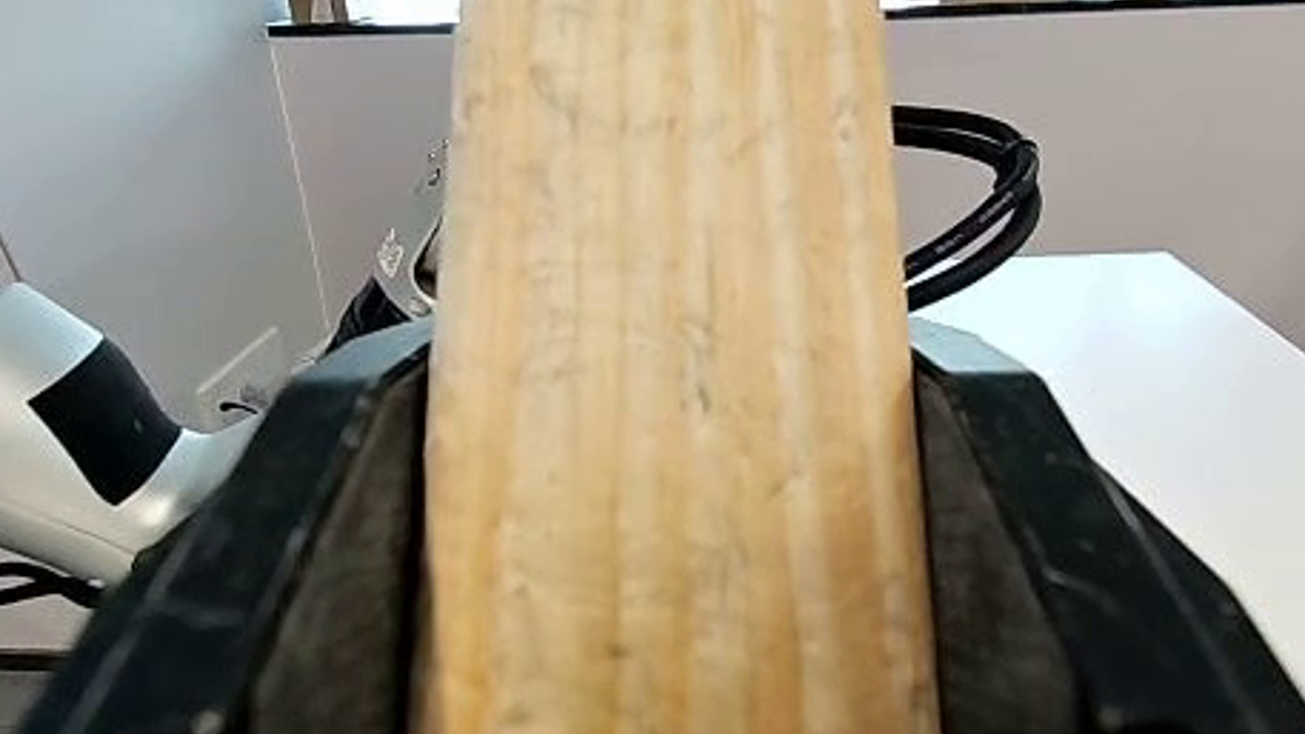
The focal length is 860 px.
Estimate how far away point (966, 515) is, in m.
0.064
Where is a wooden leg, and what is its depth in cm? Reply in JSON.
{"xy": [675, 724], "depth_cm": 6.6}
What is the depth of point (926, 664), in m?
0.068
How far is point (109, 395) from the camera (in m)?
0.311
